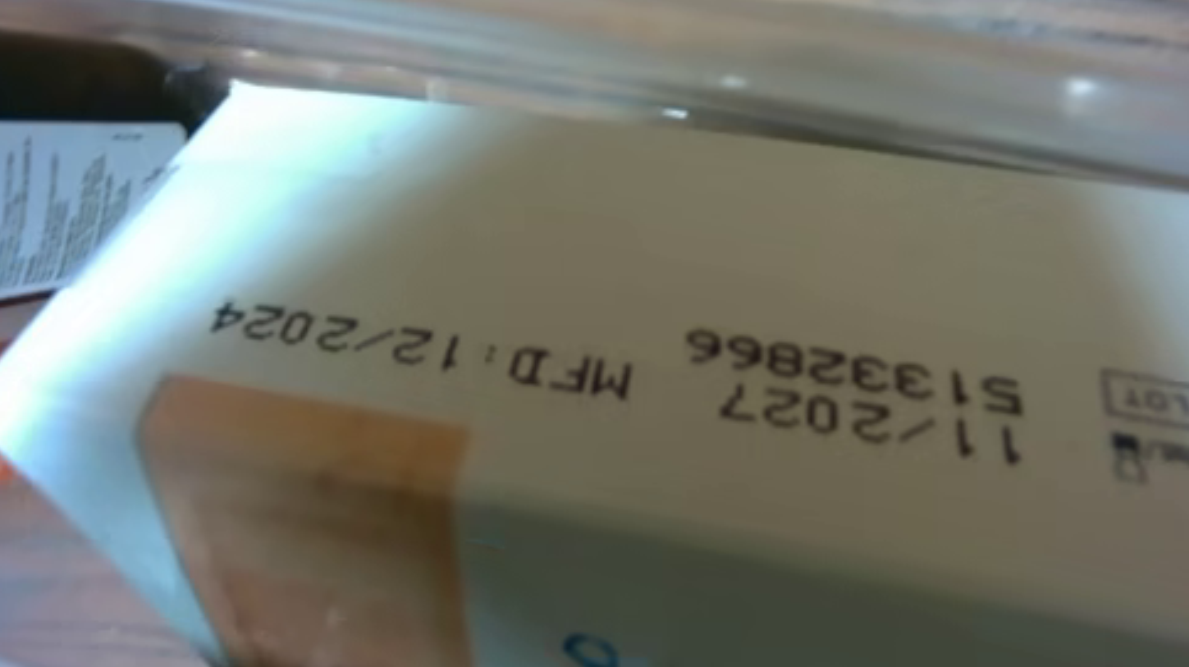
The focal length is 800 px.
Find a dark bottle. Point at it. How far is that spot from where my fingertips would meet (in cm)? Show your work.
Where the fingertips would meet: at (653, 641), depth ≈ 9.5 cm
Dark bottle: at (35, 126), depth ≈ 14.1 cm
Forward = object depth − fingertip depth = 14.1 − 9.5 = 4.6 cm
Right of the fingertips ≈ -11.1 cm
Down from the fingertips ≈ -7.4 cm
Straight-line distance = √(forward² + right² + down²) = √(4.6² + (-11.1)² + (-7.4)²) = 14.1 cm
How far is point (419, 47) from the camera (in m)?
0.17
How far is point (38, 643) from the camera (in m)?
0.24
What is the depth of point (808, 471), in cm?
5.0
